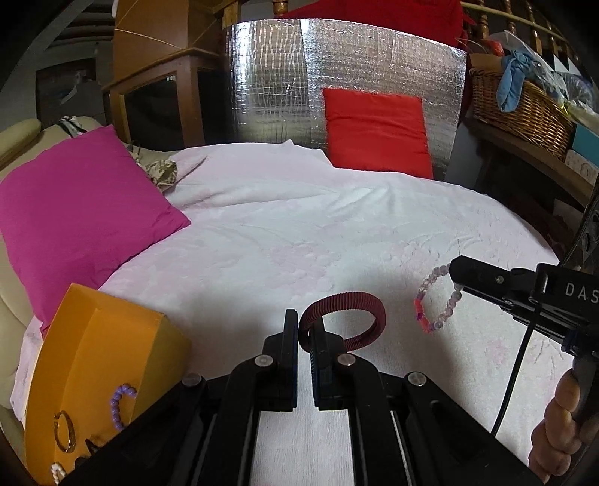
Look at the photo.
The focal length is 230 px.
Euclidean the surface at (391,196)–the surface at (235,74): 80.9 cm
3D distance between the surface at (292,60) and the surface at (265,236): 79.3 cm
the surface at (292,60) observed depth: 66.1 cm
